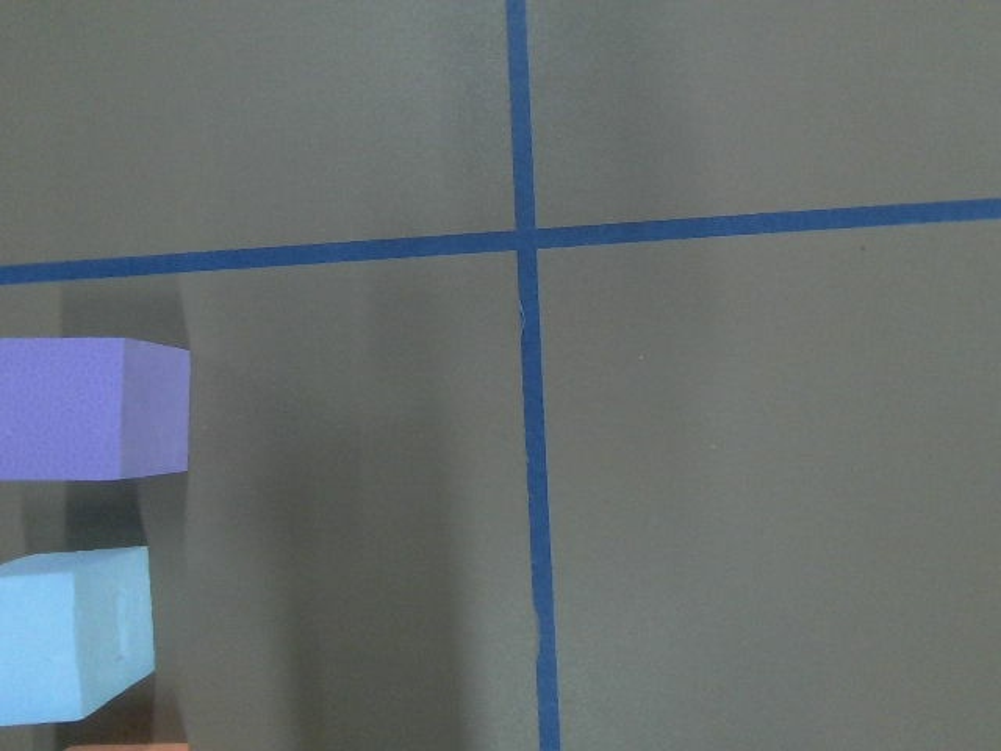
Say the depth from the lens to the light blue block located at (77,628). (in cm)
30.1 cm
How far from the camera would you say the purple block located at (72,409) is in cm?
30.4 cm
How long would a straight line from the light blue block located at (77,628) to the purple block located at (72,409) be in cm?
9.2 cm
